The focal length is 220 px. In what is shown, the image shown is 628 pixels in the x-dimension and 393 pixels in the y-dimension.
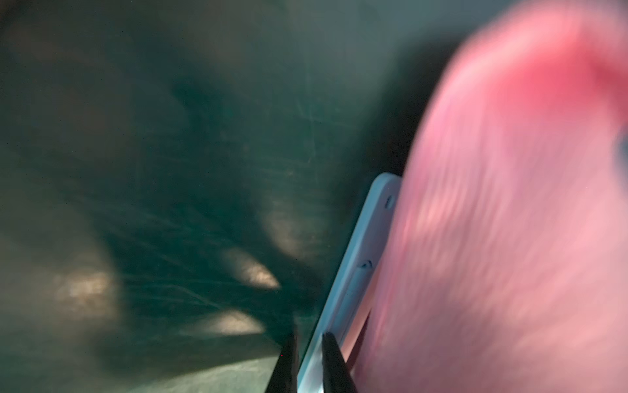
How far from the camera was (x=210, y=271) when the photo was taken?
0.067 m

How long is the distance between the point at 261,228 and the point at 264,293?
0.026 metres

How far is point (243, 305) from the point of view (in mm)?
78

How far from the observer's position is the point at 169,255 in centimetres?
6.0

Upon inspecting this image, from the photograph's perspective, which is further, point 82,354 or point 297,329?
point 297,329

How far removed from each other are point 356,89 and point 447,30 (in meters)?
0.036

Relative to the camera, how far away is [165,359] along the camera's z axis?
0.073 meters

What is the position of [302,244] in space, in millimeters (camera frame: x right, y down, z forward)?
(-3, 15, 79)

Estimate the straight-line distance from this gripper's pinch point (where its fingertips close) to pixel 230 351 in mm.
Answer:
33

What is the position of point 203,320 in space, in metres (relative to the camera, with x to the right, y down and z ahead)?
(-0.036, 0.038, 0.073)

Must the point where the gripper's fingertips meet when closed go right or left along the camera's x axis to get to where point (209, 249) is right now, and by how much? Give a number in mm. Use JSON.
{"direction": "left", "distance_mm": 30}

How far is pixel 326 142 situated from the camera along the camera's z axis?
6.7cm

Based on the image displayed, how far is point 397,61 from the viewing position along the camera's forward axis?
67 millimetres

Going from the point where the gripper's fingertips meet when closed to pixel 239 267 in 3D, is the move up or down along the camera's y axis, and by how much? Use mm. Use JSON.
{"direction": "up", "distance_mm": 30}

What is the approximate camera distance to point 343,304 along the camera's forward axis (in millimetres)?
96

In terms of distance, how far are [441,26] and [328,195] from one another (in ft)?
0.197

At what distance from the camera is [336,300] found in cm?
9.4

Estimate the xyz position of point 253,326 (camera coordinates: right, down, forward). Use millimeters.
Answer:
(-22, 45, 84)

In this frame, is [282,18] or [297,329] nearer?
[282,18]

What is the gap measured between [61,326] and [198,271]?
3.3 centimetres

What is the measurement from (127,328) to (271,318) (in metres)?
0.045

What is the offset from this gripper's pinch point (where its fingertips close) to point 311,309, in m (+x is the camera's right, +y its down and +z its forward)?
(0.000, -0.006, -0.001)

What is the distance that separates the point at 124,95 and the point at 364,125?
61mm

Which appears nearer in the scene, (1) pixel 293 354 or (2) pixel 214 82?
(2) pixel 214 82

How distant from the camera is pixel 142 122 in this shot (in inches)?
1.86
